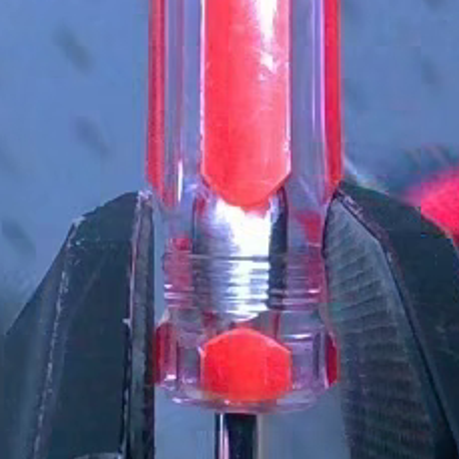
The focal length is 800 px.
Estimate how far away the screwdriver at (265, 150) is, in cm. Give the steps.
Physical span ≈ 2.5 cm
Opposite edges: (149, 150), (341, 150)
Span in pixels = 341 - 149 = 192 px
Distance from the camera = focal length · physical span / span in pixels = 800 · 2.5 / 192 = 10.4 cm
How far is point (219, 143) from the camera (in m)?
0.098
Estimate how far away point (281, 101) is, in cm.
9.7
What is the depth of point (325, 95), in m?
0.101
